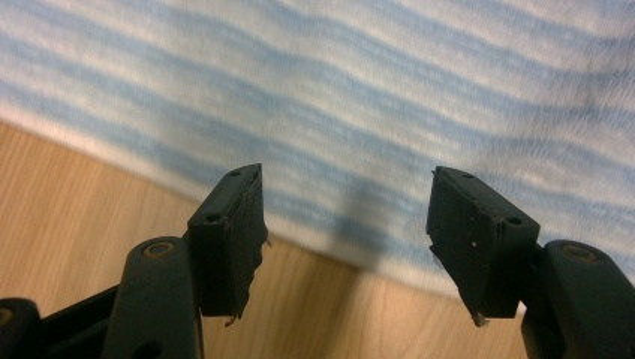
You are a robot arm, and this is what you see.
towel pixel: (337, 90)
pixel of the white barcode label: can't see any white barcode label
